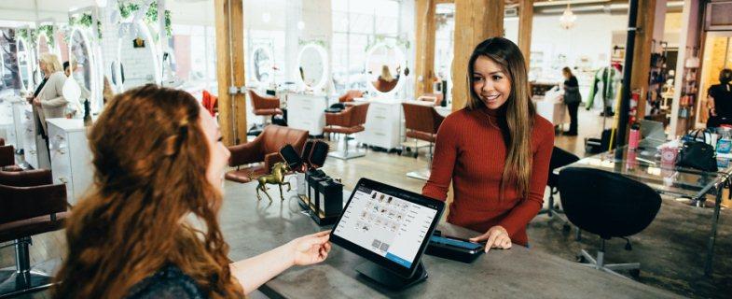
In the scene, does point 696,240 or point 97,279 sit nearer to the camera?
point 97,279

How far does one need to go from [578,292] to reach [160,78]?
17.8 feet

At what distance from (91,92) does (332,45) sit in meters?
6.54

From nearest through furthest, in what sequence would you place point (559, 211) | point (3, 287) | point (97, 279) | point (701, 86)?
point (97, 279) → point (3, 287) → point (559, 211) → point (701, 86)

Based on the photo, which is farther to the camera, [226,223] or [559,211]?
[559,211]

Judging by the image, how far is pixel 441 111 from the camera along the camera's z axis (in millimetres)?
7047

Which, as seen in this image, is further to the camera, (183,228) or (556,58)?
(556,58)

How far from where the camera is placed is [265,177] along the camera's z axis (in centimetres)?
233

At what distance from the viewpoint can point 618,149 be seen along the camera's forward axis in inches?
174

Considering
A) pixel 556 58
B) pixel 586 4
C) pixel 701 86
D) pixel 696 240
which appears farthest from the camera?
pixel 556 58

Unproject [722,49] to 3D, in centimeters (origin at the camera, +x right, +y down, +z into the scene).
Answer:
(760, -212, 1043)

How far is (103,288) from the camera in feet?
2.73

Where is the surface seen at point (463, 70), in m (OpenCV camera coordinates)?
(0.71, -0.57, 3.55)

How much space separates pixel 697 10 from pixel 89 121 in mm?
9901

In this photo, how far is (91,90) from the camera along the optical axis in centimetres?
604

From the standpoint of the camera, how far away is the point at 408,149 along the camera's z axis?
8.30 metres

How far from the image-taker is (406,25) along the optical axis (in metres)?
12.0

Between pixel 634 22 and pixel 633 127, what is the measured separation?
2.57 meters

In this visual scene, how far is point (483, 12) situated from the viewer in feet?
10.9

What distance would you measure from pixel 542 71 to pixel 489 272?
16.9 m

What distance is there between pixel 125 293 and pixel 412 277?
0.81 metres

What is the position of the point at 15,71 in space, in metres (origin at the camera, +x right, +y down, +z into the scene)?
(-6.19, -1.38, 8.64)

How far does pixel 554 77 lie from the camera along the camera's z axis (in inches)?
661
